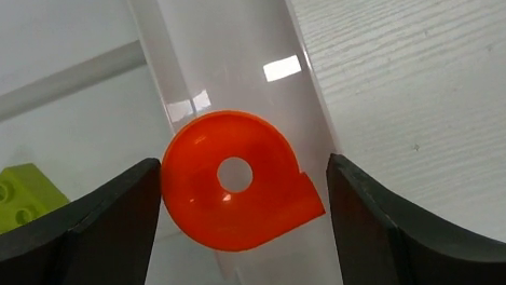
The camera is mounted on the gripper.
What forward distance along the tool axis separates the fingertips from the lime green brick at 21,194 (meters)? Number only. 0.013
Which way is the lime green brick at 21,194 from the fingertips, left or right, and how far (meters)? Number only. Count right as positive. -0.102
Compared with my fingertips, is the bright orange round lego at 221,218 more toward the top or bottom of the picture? bottom
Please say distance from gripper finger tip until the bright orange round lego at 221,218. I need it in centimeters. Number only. 1.9
